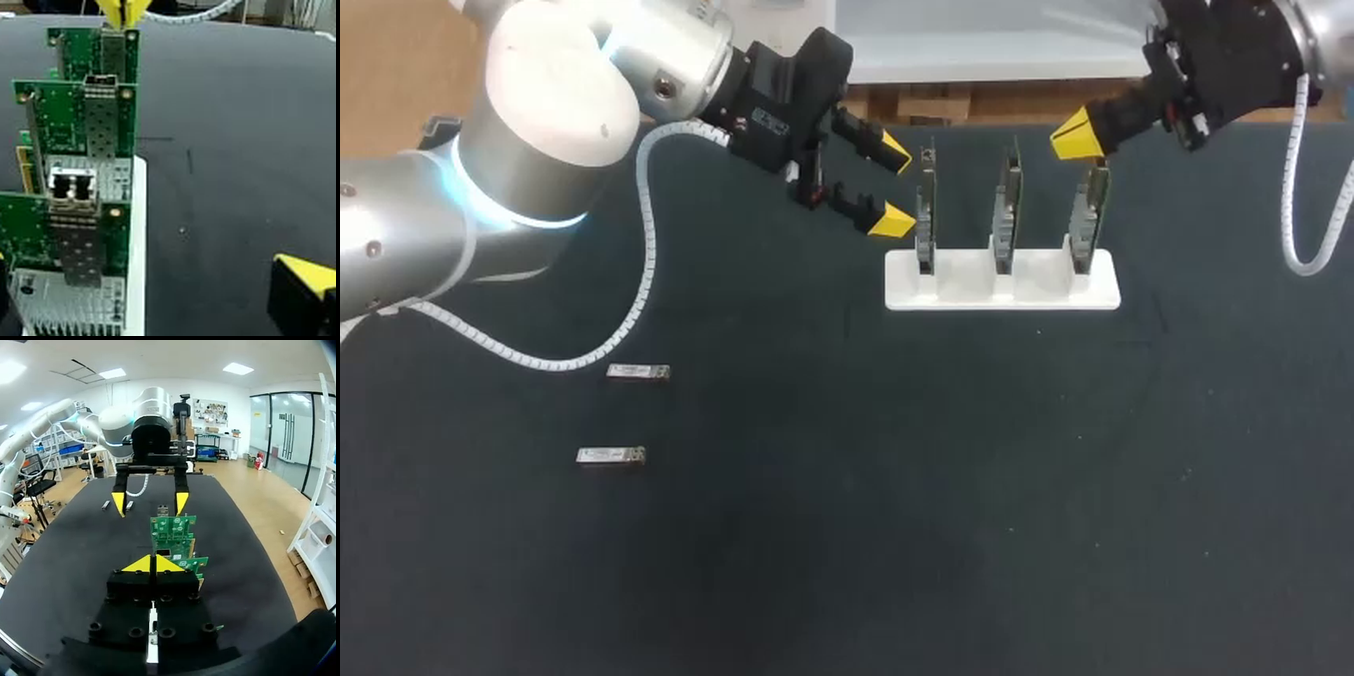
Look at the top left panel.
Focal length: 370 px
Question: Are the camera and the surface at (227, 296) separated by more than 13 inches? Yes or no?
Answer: No

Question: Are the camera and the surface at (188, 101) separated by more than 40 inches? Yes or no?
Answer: No

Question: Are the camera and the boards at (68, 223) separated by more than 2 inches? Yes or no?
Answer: Yes

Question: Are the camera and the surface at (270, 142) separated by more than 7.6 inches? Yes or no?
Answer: Yes

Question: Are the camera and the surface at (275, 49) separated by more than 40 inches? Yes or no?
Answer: No

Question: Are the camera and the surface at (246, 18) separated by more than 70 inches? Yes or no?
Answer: Yes

